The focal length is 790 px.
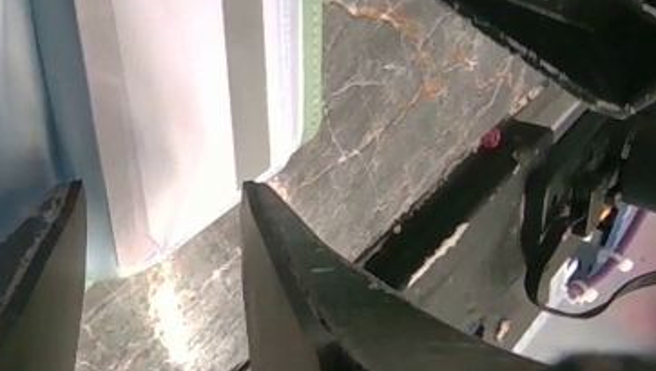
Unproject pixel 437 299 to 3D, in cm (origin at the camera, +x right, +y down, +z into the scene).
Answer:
(4.1, 4.4, 33.2)

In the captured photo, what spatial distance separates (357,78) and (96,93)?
104 millimetres

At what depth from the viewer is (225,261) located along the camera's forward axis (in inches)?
8.11

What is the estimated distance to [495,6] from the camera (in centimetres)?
16.5

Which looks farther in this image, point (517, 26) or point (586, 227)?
point (586, 227)

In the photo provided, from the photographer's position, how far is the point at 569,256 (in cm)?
46.1

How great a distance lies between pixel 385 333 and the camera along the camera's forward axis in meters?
0.083

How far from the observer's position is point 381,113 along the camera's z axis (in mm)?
247

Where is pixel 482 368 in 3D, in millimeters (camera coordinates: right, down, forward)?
(12, 15, 71)

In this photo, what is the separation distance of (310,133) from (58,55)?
9.7cm

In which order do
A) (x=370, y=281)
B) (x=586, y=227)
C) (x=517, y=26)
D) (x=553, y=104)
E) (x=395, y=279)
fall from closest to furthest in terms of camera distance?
(x=370, y=281)
(x=517, y=26)
(x=395, y=279)
(x=553, y=104)
(x=586, y=227)

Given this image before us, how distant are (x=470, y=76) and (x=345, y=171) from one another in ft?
0.247

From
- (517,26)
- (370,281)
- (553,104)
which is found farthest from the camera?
(553,104)

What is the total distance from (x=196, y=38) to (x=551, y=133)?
0.249 meters

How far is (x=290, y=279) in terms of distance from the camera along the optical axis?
0.097 metres

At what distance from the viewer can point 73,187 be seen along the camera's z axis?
5.21 inches

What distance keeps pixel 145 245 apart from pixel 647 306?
1.918 ft

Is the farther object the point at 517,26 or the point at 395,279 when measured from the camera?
the point at 395,279

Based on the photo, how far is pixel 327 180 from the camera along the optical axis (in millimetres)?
234

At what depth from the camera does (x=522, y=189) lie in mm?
366

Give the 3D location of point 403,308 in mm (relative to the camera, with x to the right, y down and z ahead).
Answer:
(8, 14, 93)

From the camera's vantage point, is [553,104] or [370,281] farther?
[553,104]

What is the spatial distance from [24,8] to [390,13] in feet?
0.424
